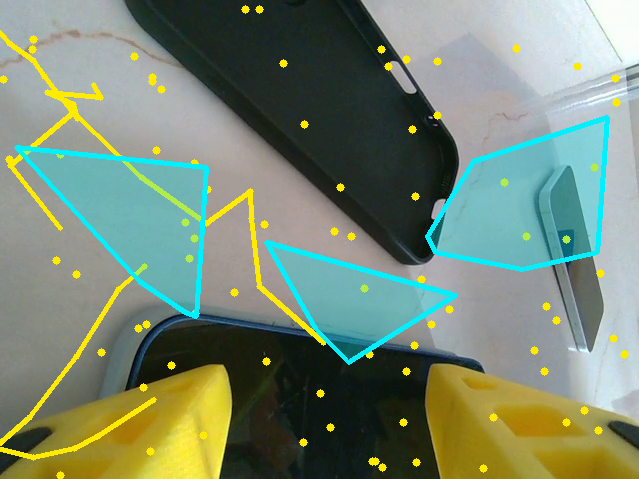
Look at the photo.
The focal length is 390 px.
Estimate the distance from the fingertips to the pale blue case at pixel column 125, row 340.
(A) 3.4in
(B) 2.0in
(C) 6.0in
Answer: B
